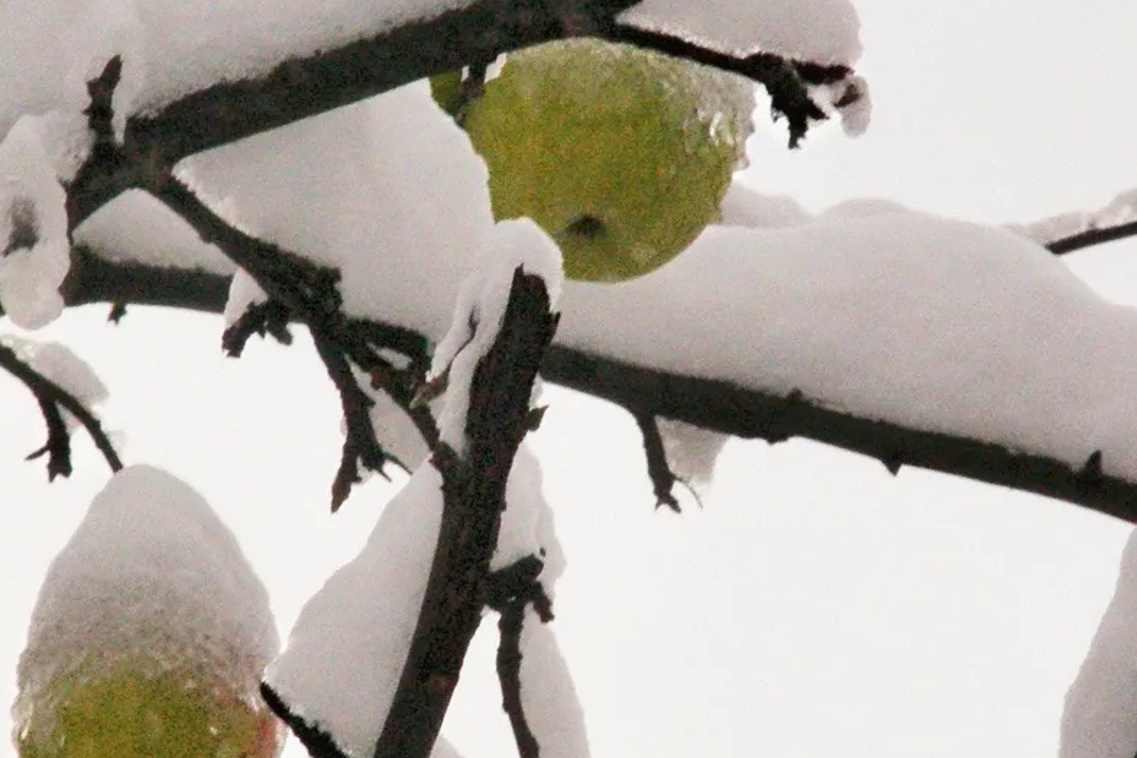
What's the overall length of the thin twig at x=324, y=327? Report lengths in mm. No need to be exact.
97
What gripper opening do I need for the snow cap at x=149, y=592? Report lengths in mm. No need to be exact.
65
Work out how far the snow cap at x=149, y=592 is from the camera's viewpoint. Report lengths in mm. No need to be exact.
640
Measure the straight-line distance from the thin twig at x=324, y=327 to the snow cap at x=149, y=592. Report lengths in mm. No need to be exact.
115
